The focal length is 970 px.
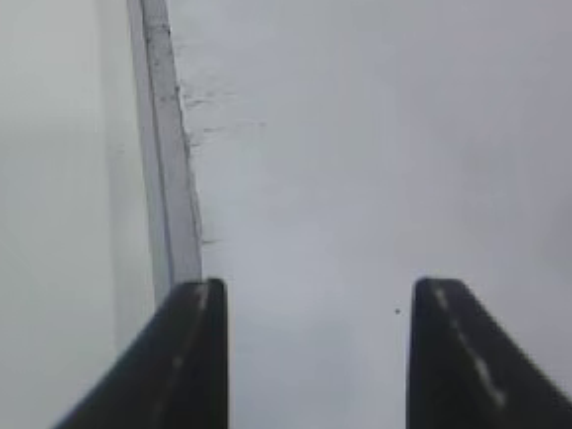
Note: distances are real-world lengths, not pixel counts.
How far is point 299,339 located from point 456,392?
0.26 m

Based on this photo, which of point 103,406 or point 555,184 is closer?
point 103,406

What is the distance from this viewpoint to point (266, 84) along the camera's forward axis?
1.352ft

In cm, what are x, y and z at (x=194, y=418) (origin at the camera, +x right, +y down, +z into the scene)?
(-0.9, 1.9, 9.7)

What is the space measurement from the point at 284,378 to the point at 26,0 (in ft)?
0.74

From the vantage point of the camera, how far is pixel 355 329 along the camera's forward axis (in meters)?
0.35

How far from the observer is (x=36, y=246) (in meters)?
0.38

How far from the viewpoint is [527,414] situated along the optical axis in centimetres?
8.8

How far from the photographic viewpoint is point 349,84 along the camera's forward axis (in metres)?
0.41

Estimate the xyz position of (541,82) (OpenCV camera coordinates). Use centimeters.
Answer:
(10.8, -5.6, 40.8)

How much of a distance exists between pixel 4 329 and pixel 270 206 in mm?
105

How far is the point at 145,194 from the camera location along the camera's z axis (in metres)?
0.39

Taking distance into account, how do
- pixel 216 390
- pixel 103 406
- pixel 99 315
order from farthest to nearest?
pixel 99 315, pixel 216 390, pixel 103 406

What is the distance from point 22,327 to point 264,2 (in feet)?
0.59

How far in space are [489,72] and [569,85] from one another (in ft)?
0.11

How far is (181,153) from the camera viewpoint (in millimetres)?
394

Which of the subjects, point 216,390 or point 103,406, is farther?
point 216,390

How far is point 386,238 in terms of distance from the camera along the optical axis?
368 mm

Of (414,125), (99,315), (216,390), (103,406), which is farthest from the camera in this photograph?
(414,125)

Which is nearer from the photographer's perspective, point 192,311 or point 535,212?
point 192,311

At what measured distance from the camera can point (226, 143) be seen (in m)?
0.40

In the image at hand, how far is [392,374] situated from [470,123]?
11.5 centimetres

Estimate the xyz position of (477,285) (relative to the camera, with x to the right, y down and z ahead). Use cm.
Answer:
(6.9, 2.5, 35.6)
